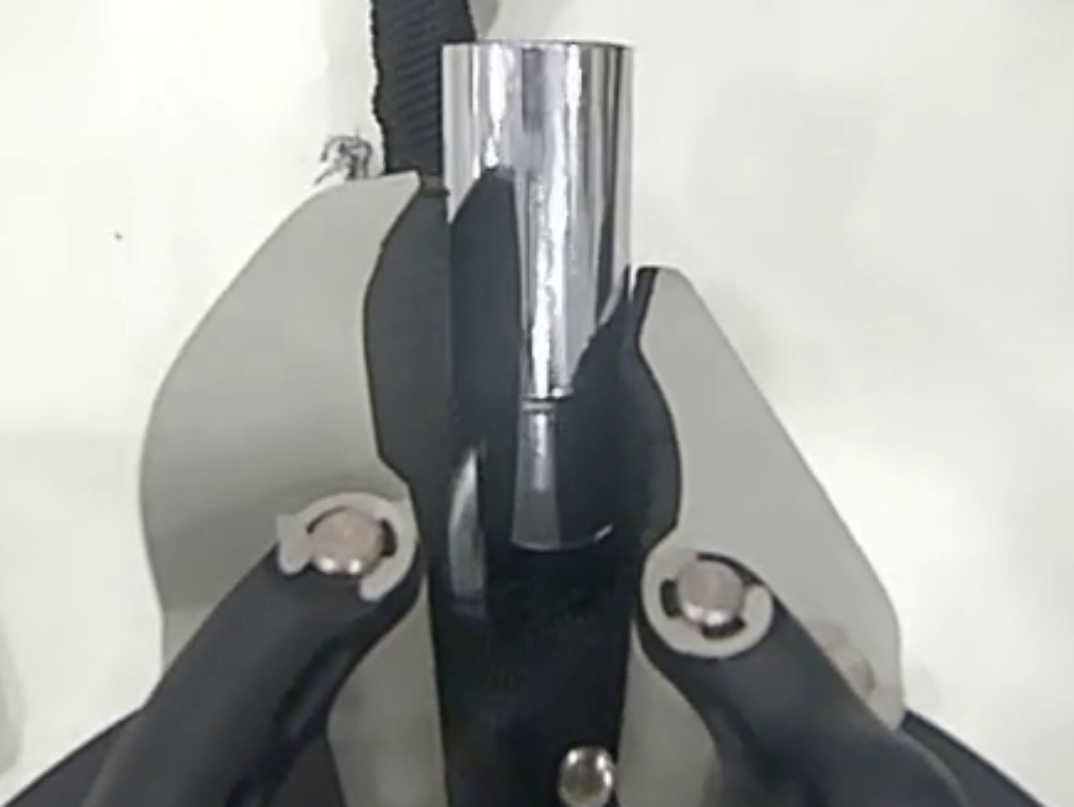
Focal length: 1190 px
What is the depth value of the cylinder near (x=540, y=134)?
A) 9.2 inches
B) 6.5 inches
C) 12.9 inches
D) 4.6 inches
D
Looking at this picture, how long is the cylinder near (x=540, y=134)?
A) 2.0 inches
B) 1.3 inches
A
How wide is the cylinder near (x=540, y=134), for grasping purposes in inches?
0.7 inches
